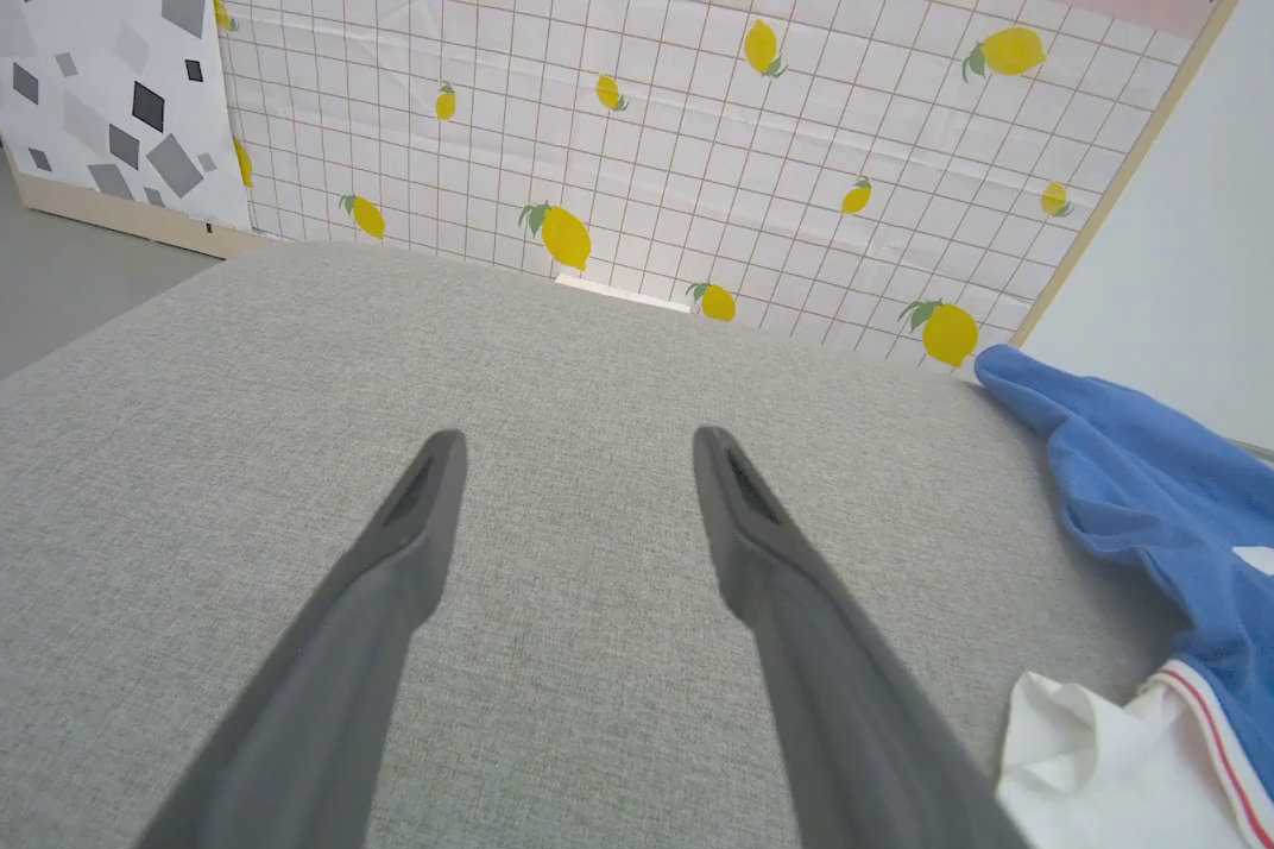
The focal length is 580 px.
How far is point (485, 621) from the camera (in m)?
0.184
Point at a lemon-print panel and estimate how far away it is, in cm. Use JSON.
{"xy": [634, 120], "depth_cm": 77.9}
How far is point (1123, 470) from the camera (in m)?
0.264
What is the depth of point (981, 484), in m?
0.276
